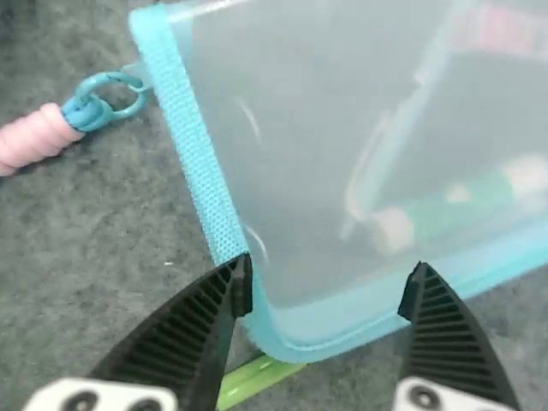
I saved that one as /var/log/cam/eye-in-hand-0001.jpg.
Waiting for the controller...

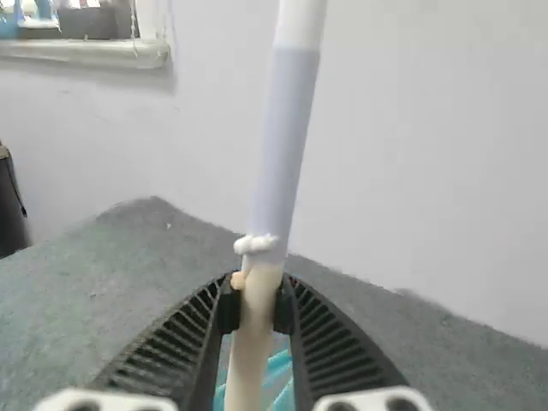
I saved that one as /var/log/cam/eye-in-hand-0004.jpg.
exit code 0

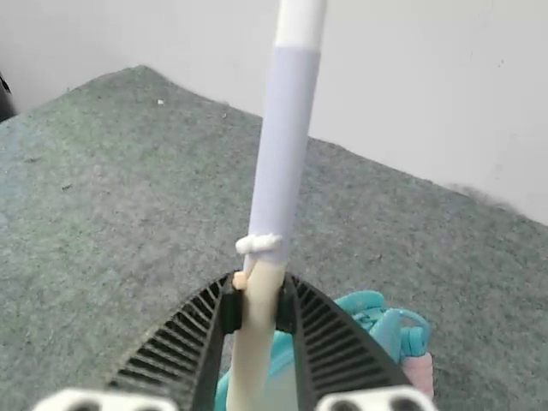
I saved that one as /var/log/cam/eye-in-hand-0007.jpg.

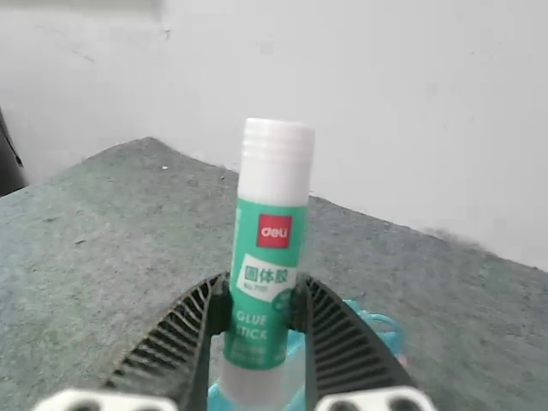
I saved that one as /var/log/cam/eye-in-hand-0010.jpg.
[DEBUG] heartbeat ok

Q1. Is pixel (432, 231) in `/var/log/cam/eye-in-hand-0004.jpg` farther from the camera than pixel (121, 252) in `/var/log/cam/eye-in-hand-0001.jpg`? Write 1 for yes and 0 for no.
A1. 1

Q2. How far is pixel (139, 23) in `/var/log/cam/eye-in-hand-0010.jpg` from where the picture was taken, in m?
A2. approximately 0.571 metres

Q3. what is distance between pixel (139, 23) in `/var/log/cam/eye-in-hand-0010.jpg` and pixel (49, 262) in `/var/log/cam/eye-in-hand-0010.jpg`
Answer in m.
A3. approximately 0.364 metres

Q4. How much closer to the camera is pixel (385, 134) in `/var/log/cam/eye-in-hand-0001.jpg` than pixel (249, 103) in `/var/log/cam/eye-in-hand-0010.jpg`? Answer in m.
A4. 0.383 metres

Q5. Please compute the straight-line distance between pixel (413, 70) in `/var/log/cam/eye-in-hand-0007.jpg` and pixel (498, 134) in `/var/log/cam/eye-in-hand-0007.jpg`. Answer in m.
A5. approximately 0.109 metres

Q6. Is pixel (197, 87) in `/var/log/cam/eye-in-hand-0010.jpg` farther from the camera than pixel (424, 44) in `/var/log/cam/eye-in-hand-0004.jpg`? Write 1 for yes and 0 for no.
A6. 1

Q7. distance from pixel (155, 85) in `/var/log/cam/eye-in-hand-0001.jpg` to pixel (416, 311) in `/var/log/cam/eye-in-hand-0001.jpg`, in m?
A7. approximately 0.112 metres

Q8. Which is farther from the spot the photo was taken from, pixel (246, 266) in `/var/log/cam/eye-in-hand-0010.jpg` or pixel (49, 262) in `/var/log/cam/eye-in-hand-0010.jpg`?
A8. pixel (49, 262) in `/var/log/cam/eye-in-hand-0010.jpg`

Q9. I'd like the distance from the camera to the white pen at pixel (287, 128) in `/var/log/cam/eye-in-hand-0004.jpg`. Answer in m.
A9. approximately 0.107 metres

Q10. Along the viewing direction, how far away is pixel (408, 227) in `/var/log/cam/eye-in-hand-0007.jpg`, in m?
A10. approximately 0.399 metres

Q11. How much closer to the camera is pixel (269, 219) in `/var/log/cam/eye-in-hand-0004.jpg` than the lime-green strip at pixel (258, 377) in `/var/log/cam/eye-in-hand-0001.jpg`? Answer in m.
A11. 0.043 metres

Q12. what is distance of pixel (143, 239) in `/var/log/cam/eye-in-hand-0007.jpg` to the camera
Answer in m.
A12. approximately 0.361 metres

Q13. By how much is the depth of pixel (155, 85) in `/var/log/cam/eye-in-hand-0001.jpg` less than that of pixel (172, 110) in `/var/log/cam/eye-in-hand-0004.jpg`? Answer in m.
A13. 0.470 metres

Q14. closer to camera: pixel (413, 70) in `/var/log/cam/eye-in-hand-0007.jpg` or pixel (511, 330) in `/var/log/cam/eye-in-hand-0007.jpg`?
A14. pixel (511, 330) in `/var/log/cam/eye-in-hand-0007.jpg`

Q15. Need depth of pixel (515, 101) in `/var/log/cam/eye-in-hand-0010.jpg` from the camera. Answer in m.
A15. approximately 0.395 metres

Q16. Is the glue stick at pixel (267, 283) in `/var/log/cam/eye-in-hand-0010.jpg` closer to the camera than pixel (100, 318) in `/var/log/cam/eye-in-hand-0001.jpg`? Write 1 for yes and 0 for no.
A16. 1

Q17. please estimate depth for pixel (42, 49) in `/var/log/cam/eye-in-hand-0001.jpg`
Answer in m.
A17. approximately 0.139 metres

